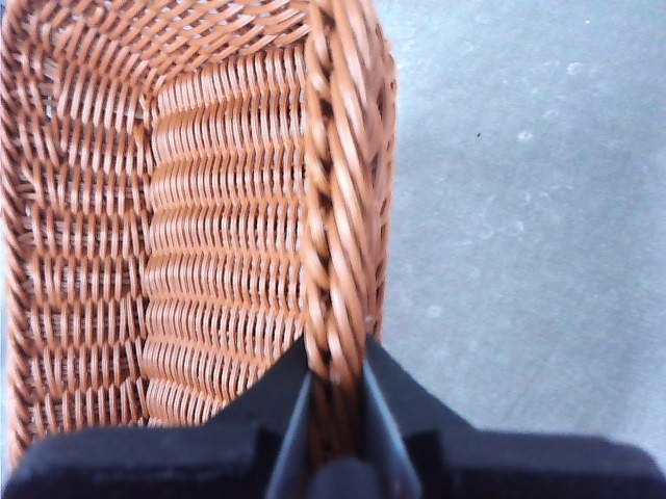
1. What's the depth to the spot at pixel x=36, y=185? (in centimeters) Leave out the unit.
20.7
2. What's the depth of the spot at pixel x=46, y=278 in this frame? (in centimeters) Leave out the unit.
21.3
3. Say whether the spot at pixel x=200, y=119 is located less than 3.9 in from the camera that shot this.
no
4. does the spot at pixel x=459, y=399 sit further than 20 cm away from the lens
yes
